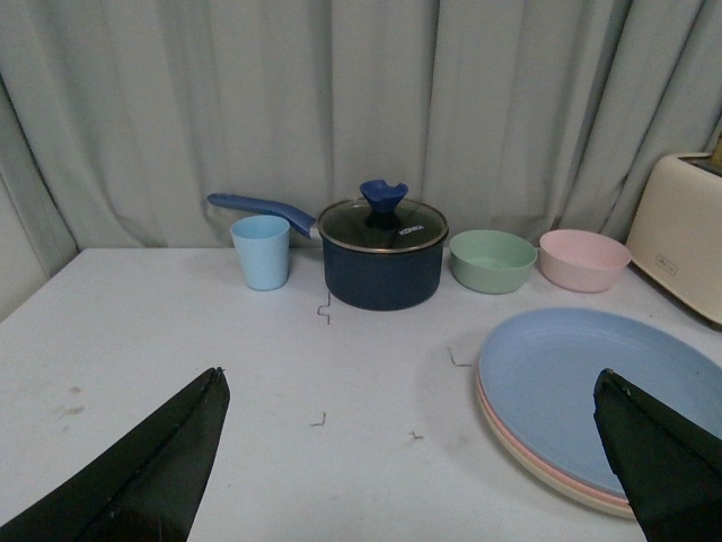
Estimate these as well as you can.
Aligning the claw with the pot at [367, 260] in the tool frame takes 0.001 metres left and 0.176 metres down.
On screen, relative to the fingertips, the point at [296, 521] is lower.
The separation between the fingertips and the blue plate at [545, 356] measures 0.419 metres.
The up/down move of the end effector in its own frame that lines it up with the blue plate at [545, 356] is 0.239 metres down.
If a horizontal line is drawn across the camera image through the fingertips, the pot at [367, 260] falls above it.
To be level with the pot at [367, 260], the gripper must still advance 0.388 metres.
